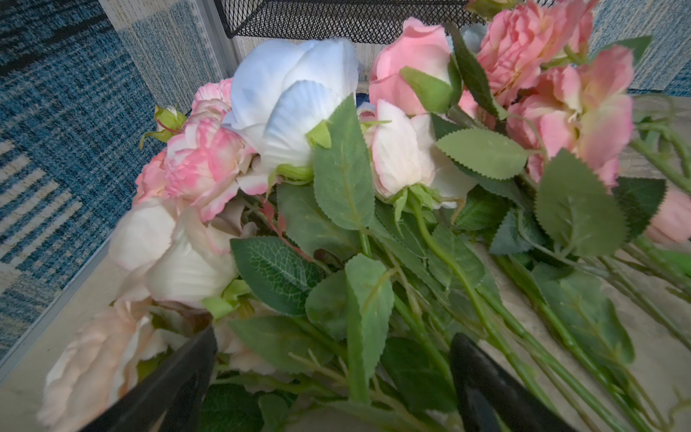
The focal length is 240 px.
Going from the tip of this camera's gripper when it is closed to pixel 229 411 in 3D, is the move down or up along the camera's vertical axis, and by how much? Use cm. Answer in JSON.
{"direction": "down", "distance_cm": 4.7}

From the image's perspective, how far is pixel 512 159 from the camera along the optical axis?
0.423 ft

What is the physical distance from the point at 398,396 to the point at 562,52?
0.651 feet

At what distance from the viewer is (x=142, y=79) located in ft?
0.956

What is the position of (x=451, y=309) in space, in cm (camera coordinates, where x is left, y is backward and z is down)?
(-5.9, -12.2, 4.7)

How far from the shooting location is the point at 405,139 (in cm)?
13.7

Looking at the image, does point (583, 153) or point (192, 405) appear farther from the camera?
point (583, 153)

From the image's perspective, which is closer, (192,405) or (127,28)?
(192,405)

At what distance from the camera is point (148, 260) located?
0.100 m

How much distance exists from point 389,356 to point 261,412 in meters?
0.073

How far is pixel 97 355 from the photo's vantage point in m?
0.092

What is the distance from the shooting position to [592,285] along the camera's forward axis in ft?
0.464

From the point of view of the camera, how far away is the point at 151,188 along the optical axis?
0.524 ft

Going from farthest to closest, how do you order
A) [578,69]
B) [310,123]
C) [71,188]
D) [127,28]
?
[127,28]
[71,188]
[578,69]
[310,123]

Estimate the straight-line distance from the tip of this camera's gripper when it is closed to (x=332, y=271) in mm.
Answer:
37

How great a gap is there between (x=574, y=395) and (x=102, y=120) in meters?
0.438

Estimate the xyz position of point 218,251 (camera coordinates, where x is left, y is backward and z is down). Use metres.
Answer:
(0.054, -0.113, 0.018)

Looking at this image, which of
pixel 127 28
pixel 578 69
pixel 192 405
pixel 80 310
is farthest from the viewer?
pixel 127 28

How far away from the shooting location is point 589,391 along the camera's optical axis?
0.446 ft

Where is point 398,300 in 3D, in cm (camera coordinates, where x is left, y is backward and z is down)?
(-3.0, -11.1, 3.9)

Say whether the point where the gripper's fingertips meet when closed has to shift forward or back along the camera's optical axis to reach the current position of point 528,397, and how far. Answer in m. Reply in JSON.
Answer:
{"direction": "back", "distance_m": 0.033}

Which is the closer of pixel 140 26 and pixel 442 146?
pixel 442 146

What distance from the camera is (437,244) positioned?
14.1 centimetres

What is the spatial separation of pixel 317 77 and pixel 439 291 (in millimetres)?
113

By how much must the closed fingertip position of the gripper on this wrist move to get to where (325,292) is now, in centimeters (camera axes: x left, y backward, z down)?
(0.4, -1.9, -1.4)

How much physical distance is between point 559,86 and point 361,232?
0.130 metres
